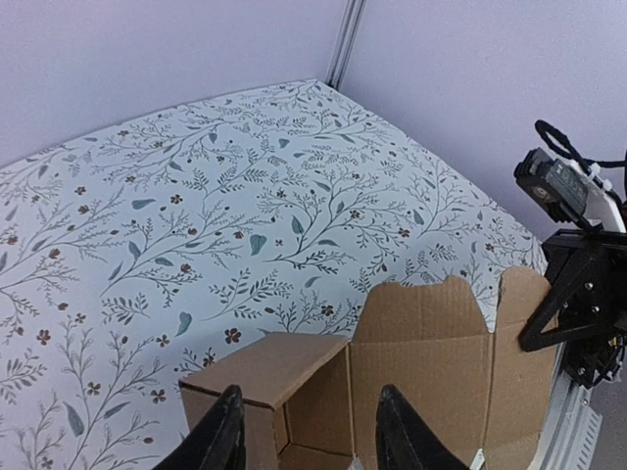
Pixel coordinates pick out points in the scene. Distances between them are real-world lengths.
Between point (x=212, y=204) and point (x=369, y=41), the distance is 581 millimeters.
Between point (x=212, y=204) and point (x=369, y=41), the one more in the foreground is point (x=212, y=204).
From the viewpoint, point (x=238, y=301) is farther than point (x=92, y=352) by approximately 80 millimeters.
The distance between the lens and point (x=286, y=45) is 653 millimeters.
